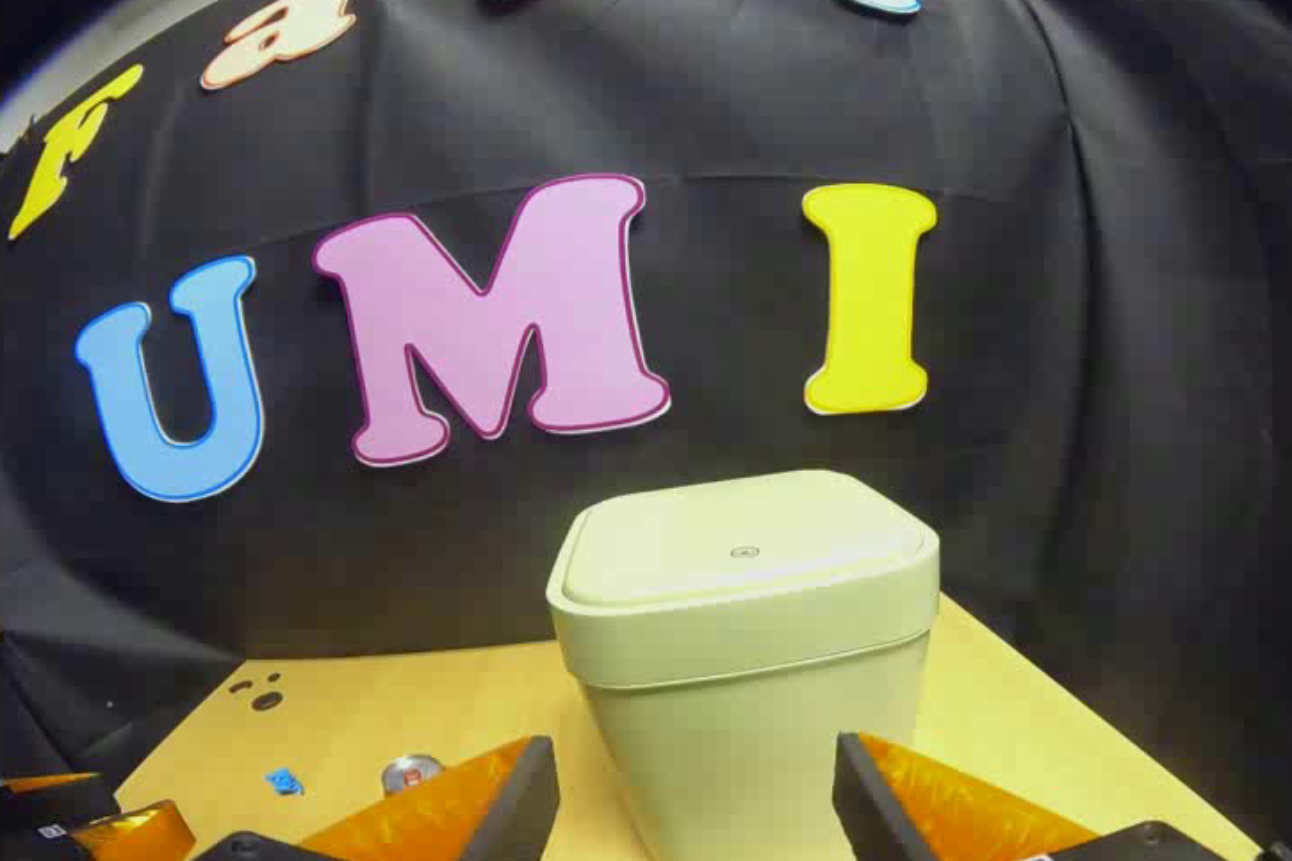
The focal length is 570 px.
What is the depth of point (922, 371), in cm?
60.8
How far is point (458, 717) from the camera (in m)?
0.579
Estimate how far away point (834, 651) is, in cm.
25.1
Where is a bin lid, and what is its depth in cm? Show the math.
Location: (754, 573)
Endpoints: (551, 603), (937, 545)
Span in the image = √((937 - 551)² + (603 - 545)²) = 390 px
Real span ≈ 18.7 cm
Distance from the camera = focal length × real span / span in the image = 570 × 18.7 / 390 = 27.3 cm
